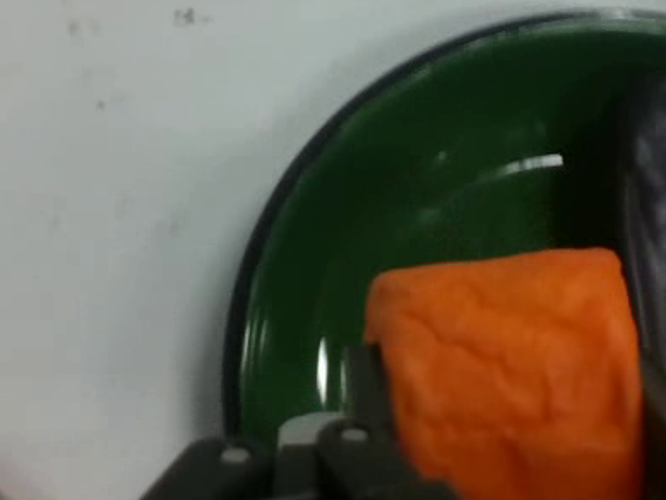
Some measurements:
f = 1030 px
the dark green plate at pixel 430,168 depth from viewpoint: 32.2 cm.
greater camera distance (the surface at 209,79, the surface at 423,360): The surface at 209,79.
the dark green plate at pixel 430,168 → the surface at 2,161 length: 13.5 cm.
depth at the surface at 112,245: 32.0 cm.
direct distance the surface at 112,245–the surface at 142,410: 5.2 cm.
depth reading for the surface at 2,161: 32.7 cm.
